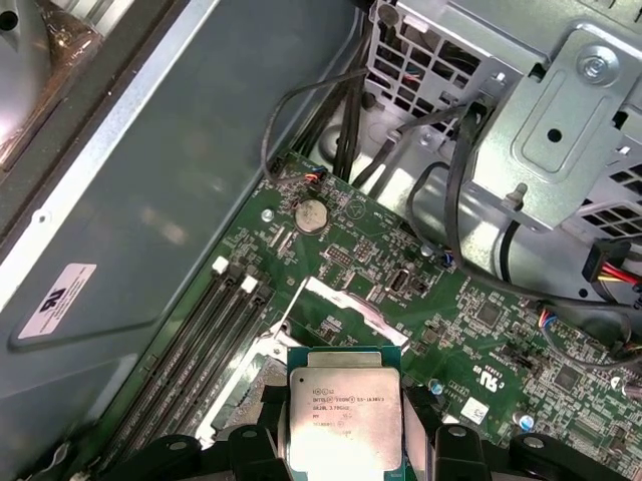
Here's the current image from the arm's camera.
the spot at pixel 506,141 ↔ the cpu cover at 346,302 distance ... 12.5 centimetres
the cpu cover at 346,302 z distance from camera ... 24.0 centimetres
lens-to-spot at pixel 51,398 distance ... 17.8 centimetres
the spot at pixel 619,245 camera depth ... 20.0 centimetres
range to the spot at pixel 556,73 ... 16.7 centimetres
